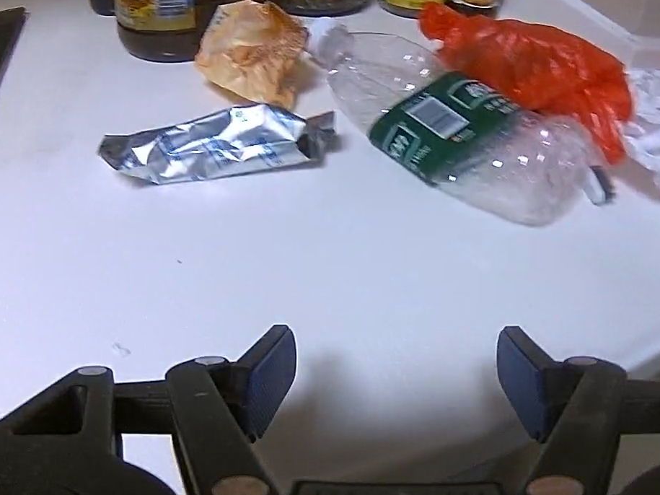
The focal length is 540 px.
Q1. The silver foil wrapper near (211, 146) is where the orange plastic bag near (536, 67) has to end up. Which way does it move, left or right?
A1. Left

Q2. Compared with 0.022 m, is the silver foil wrapper near (211, 146) wider? Yes or no?
A2. Yes

Q3. Ignoring left and right, is the crumpled tan wrapper near (251, 53) up or down from the silver foil wrapper near (211, 146) in the picture?
A3. Up

Q4. Keeping the orange plastic bag near (536, 67) where it is, which way must the crumpled tan wrapper near (251, 53) be moved to reach it, right or left?
A4. Right

